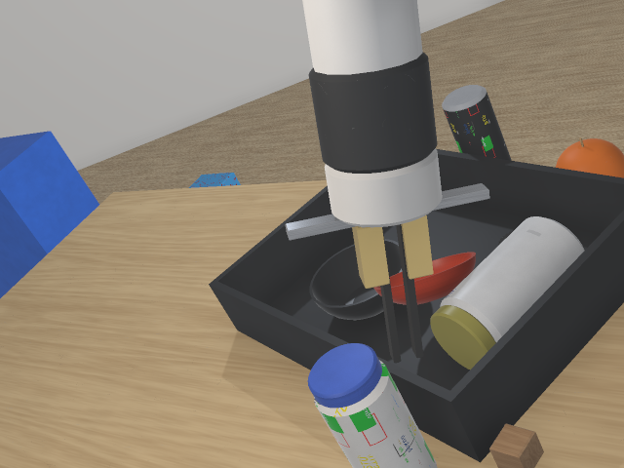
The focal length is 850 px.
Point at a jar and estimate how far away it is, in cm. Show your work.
Pixel: (367, 410)
Endpoints: (333, 434), (402, 398)
Span in pixels = sqrt((402 - 333)**2 + (434 - 398)**2) = 78 px
True span ~ 6.2 cm
Distance = focal length * true span / span in pixels = 850 * 6.2 / 78 = 67.6 cm
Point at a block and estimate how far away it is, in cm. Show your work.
Pixel: (516, 448)
Endpoints: (493, 442), (540, 456)
Span in pixels = sqrt((540 - 493)**2 + (456 - 442)**2) = 49 px
True span ~ 3.9 cm
Distance = focal length * true span / span in pixels = 850 * 3.9 / 49 = 67.7 cm
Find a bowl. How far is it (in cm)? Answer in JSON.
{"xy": [436, 282], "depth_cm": 78.8}
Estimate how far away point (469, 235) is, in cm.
97.9
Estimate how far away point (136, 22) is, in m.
4.042
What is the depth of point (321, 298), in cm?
95.2
